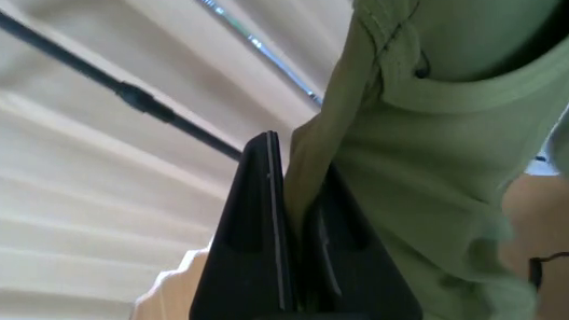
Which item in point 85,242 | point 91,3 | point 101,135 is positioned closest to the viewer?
point 91,3

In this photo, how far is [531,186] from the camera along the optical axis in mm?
918

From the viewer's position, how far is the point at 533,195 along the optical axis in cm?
91.1

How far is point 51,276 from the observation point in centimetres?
116.8

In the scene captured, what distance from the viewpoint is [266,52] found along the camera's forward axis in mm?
820

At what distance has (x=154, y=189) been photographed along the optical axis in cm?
105.8

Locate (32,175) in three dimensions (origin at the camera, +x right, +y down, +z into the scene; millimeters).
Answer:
(-634, 38, 827)

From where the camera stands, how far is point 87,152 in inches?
34.12

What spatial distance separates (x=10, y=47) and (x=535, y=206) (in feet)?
3.961

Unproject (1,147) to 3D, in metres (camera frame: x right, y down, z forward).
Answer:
(-0.644, -0.030, 0.741)

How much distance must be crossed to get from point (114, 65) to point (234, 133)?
380 millimetres

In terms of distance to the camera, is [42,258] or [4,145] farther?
[42,258]

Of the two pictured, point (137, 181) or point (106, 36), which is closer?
point (106, 36)

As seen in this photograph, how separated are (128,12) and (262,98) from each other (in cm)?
41.2

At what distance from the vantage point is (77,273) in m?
1.212

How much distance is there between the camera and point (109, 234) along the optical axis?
111.9cm

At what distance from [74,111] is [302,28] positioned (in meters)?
0.558

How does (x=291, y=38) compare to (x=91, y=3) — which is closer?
(x=91, y=3)

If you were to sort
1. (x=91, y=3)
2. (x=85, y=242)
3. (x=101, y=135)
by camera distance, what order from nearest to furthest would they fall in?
1. (x=91, y=3)
2. (x=101, y=135)
3. (x=85, y=242)

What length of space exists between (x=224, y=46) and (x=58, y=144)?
47.1 centimetres

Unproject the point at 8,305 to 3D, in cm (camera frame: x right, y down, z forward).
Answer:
(-100.2, 52.8, 117.8)

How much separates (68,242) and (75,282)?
28.9 cm

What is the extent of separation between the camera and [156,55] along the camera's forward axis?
76.7cm
